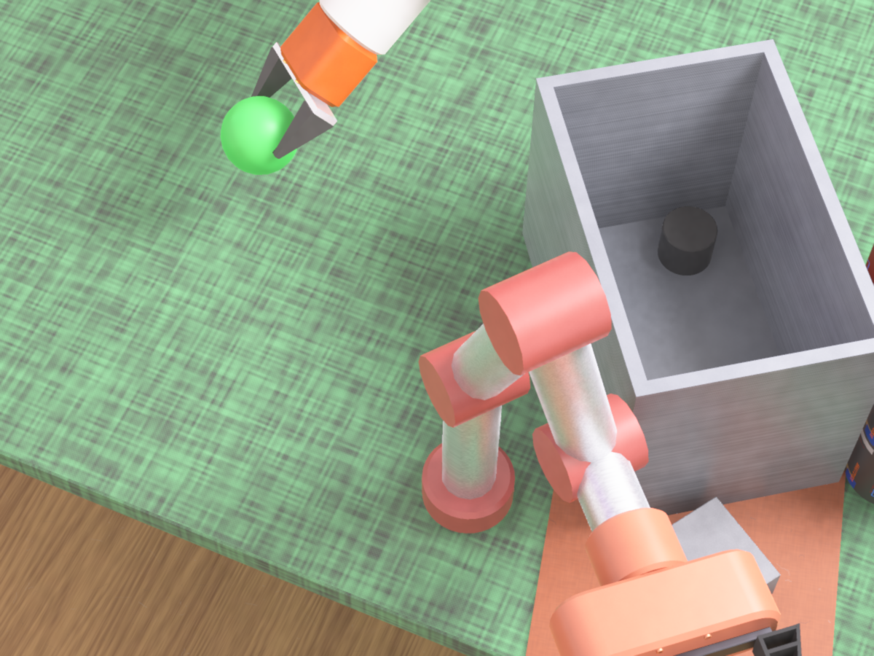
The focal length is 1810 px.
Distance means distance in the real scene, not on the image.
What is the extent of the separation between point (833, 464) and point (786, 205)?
216 millimetres

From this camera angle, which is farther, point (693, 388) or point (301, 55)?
point (301, 55)

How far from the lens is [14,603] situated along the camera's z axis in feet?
6.881

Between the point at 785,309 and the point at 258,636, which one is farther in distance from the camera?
the point at 258,636

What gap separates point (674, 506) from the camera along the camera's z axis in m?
1.485

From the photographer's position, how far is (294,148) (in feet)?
4.932

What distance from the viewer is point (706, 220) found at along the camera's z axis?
63.01 inches

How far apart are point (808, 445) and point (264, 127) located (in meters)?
0.516

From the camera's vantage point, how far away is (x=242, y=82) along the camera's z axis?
68.32 inches

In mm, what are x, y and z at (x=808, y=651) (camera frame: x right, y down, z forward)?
(295, 257, 1437)

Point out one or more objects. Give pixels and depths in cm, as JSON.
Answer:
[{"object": "ball", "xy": [256, 135], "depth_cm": 150.6}]

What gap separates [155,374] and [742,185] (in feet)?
1.773

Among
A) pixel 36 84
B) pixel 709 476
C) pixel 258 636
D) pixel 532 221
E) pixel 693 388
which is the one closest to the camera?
pixel 693 388

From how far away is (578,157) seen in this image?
154.3cm

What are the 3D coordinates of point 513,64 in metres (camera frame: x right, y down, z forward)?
(0.074, -0.255, 1.750)

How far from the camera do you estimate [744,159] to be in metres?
1.575

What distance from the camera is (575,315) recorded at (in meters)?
1.106

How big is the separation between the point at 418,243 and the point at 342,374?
151mm
